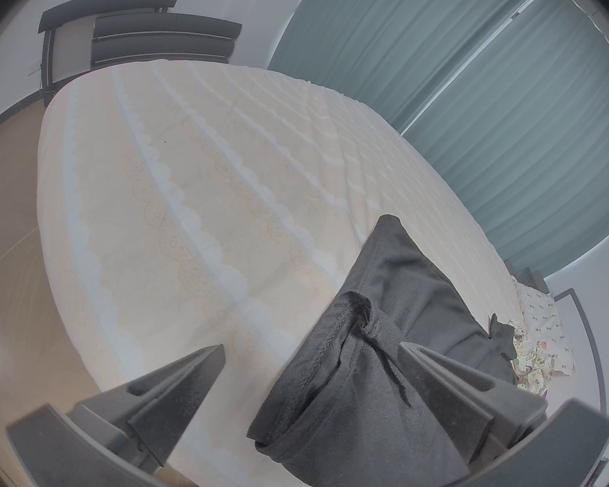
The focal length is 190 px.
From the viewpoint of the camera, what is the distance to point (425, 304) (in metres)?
0.20

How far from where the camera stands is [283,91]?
0.41 meters

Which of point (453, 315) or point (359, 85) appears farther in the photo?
point (359, 85)

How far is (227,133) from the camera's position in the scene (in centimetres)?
20.8

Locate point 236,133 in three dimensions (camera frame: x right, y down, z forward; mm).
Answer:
(-87, -140, 216)

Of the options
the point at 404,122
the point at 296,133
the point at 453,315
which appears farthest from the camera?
the point at 404,122

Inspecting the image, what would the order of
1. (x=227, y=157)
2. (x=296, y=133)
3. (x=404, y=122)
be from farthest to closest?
(x=404, y=122), (x=296, y=133), (x=227, y=157)

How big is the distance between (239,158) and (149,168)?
91 millimetres

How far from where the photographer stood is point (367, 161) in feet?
1.22

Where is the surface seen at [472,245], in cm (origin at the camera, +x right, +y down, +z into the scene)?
(60.3, 0.0, 53.7)

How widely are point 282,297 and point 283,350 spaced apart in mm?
37

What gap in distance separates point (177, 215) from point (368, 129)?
68.1cm

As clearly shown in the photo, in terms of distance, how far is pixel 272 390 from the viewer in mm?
90

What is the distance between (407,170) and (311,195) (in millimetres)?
480

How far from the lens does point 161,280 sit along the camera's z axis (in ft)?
0.32

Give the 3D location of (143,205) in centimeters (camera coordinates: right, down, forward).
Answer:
(-12.0, -3.0, 11.5)

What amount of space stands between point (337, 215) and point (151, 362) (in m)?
0.21

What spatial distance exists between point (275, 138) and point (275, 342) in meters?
0.25

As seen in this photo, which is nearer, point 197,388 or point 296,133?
point 197,388

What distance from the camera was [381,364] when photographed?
0.12 meters

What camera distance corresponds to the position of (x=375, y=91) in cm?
120.8

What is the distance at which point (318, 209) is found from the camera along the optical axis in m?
0.20

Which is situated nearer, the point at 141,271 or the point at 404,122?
the point at 141,271
